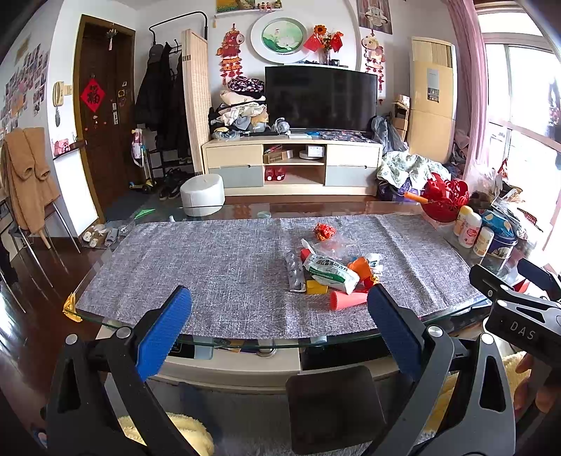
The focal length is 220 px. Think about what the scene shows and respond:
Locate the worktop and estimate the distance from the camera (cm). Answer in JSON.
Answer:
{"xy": [234, 280], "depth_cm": 43.4}

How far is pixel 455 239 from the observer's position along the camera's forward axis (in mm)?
533

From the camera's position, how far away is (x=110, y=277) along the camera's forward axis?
1.367ft

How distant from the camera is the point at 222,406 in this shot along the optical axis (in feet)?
1.511

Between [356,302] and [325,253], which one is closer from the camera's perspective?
[356,302]

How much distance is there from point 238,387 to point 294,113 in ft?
6.582

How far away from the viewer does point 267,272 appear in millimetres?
457

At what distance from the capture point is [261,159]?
1666 mm

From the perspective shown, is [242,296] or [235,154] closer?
[242,296]

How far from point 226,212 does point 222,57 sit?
6.151ft

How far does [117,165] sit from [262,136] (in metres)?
1.732

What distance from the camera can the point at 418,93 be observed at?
4.702ft

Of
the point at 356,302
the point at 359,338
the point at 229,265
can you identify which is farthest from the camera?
the point at 229,265

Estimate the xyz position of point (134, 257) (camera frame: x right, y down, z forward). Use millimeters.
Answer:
(-403, 87, 491)

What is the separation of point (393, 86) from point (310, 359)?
8.071 feet

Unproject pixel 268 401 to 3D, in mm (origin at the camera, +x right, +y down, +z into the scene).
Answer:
(-38, 525, 489)

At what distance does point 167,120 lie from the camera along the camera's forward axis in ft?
5.699

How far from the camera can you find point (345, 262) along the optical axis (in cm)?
47.7
